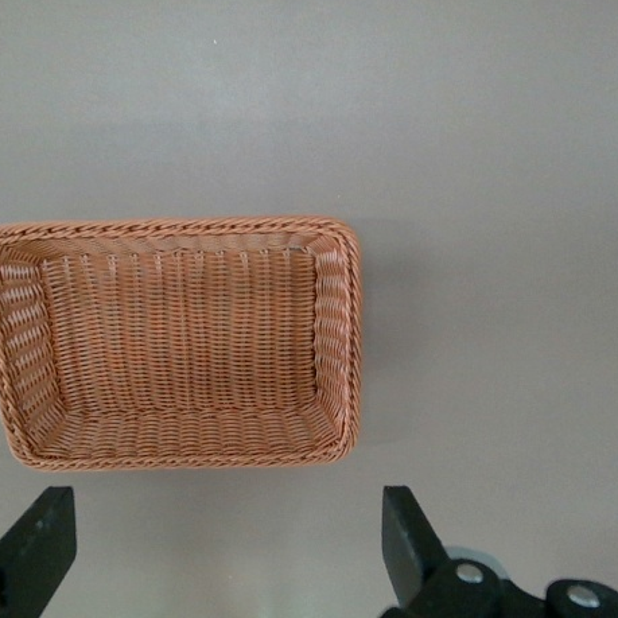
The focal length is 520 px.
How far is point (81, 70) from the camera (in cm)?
47.8
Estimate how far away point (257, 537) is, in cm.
60.5
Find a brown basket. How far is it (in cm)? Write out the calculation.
Location: (158, 342)
Opposite edges: (167, 219), (172, 465)
Span in pixels = sqrt((172 - 167)**2 + (465 - 219)**2) = 246 px
Actual span ~ 23.8 cm
Distance from the camera = focal length * actual span / span in pixels = 520 * 23.8 / 246 = 50.3 cm
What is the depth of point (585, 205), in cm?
51.6
